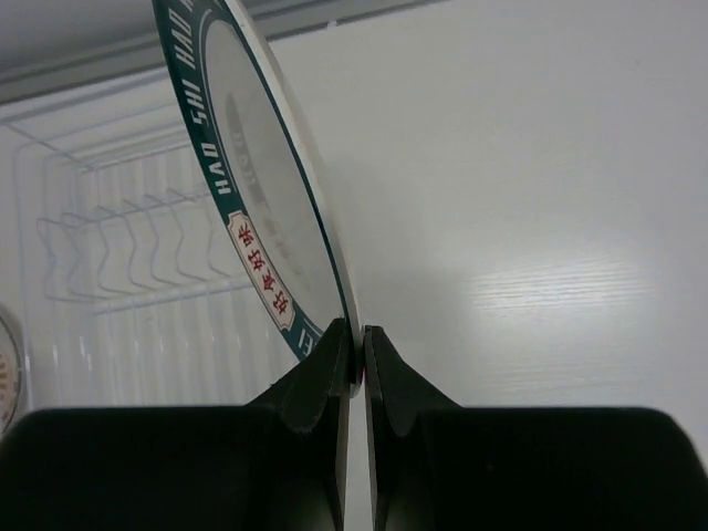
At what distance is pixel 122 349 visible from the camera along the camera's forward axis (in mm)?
495

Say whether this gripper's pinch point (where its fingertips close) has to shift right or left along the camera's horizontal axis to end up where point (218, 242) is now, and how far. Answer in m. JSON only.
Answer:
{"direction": "left", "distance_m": 0.156}

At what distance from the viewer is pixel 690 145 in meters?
0.39

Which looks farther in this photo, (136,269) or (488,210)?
(136,269)

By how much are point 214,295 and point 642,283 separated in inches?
16.78

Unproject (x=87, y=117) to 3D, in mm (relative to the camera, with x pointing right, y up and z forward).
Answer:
(-335, 187, 525)

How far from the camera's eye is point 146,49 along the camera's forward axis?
1.696 feet

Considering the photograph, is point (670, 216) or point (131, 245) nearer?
point (670, 216)

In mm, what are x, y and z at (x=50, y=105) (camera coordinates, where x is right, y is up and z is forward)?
(-390, 207, 538)

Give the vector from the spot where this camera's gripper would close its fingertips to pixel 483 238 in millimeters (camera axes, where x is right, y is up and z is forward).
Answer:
(121, 53, 275)

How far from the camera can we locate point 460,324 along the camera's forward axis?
422 millimetres

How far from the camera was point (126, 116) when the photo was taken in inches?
20.26

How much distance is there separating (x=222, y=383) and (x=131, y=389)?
4.53 inches

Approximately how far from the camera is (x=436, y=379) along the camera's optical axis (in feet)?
1.39

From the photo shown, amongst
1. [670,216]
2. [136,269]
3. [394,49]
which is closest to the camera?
[670,216]

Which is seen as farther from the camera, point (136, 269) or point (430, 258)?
point (136, 269)

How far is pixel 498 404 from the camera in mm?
410

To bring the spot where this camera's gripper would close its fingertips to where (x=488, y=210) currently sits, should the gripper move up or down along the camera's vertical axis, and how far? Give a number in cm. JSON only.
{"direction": "up", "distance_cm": 8.0}

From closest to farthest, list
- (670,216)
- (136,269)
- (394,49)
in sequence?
(670,216)
(394,49)
(136,269)

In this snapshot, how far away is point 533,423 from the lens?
0.109ft

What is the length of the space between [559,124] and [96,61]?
545mm

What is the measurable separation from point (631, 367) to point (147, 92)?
593mm

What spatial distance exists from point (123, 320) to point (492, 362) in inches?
16.11

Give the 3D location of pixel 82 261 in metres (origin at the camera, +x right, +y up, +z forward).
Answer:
(-0.334, 0.011, 0.514)

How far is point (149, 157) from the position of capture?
0.50 meters

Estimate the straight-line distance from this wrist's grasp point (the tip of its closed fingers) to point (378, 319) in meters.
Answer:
0.29

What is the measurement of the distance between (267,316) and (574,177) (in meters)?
0.34
